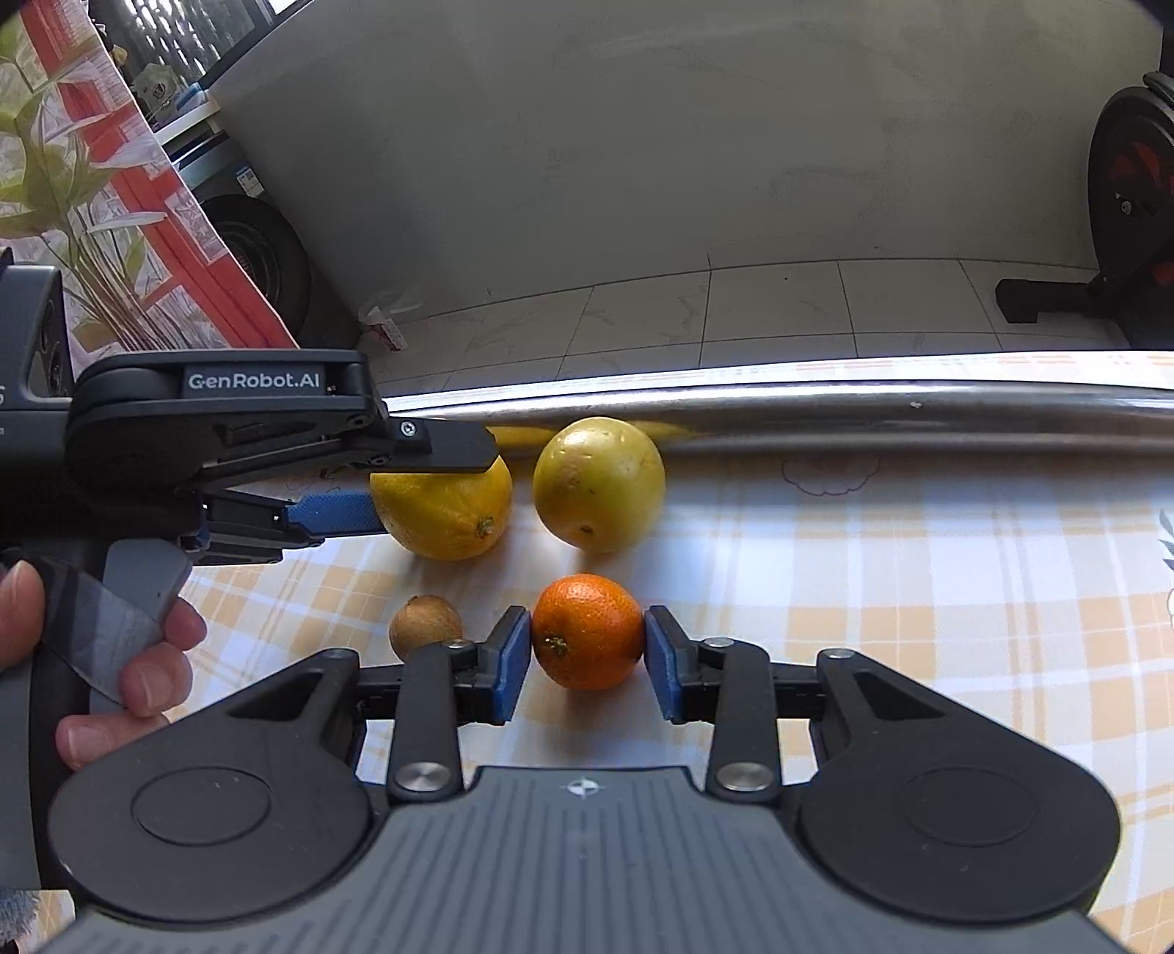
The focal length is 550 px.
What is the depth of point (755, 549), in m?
0.181
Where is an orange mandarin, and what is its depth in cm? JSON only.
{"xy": [588, 630], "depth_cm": 12.9}
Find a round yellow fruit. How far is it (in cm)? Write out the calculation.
Location: (599, 486)
Edges: (579, 548), (619, 420)
Size in the image = √((619 − 579)² + (548 − 420)²) = 134 px
Physical size ≈ 4.6 cm
Depth = focal length × physical size ÷ size in the image = 550 × 4.6 ÷ 134 = 18.9 cm
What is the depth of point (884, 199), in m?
0.900
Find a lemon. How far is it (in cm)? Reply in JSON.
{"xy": [445, 514], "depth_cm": 19.0}
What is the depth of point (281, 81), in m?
0.935
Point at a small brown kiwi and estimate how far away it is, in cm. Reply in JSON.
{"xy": [424, 627], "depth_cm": 18.0}
